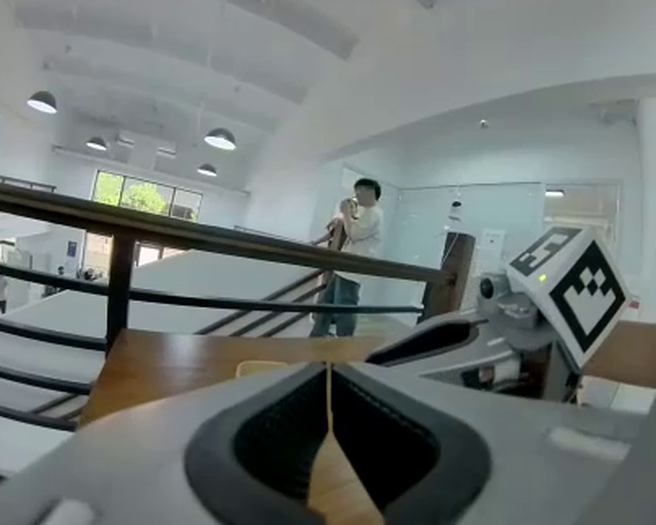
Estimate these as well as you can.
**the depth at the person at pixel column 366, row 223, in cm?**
Approx. 198.4 centimeters

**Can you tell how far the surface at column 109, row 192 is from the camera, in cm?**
Approx. 453.6 centimeters

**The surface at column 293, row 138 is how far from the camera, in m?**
Approx. 3.769 meters

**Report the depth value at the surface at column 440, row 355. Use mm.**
Approx. 163 millimeters

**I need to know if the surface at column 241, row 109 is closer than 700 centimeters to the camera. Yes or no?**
Yes

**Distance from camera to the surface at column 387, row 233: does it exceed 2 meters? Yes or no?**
Yes

